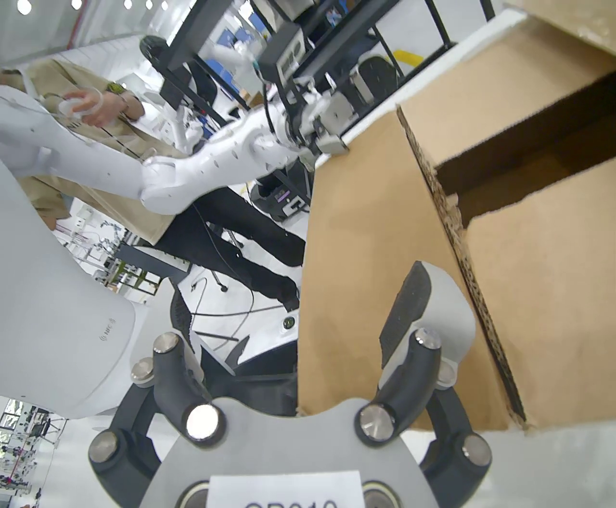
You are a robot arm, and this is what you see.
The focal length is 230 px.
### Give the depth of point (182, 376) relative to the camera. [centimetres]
Estimated at 6.9 cm.

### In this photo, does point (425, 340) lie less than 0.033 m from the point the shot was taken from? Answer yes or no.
no

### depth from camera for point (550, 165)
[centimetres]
25.1 cm.

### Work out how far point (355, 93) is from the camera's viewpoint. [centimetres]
Its depth is about 30.8 cm.

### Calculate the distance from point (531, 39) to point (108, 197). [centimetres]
The distance is about 88.0 cm.

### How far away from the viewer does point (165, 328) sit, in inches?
The depth is 3.3 in.

